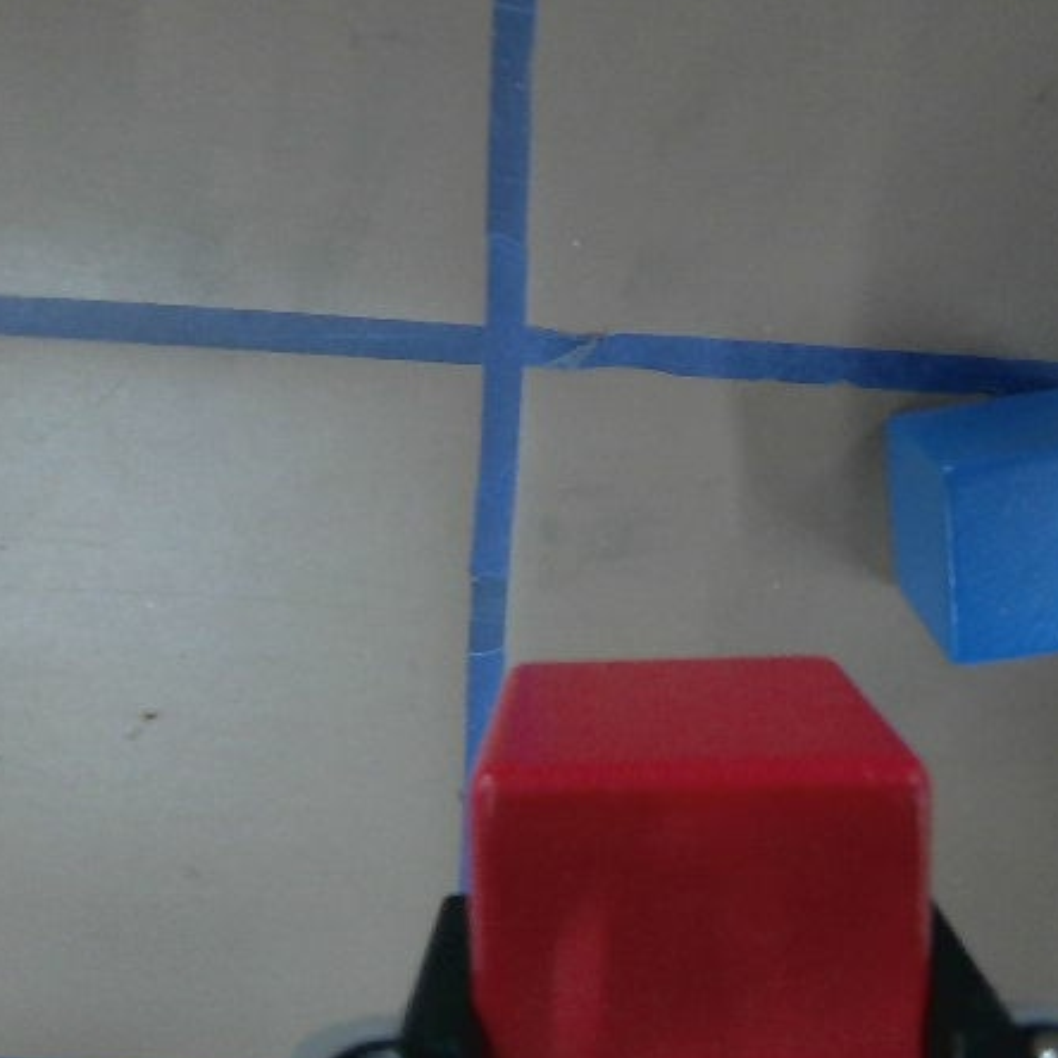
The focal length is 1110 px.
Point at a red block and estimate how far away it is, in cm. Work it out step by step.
Location: (699, 909)
Edge pixels: (473, 890), (925, 890)
Size in the image = 925 − 473 = 452 px
Actual size ≈ 4.9 cm
Distance = focal length × actual size ÷ size in the image = 1110 × 4.9 ÷ 452 = 12.0 cm
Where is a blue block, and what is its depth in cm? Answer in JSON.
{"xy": [1028, 496], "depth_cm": 23.9}
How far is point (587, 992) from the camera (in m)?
0.12
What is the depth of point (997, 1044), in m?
0.11
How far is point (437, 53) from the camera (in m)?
0.26
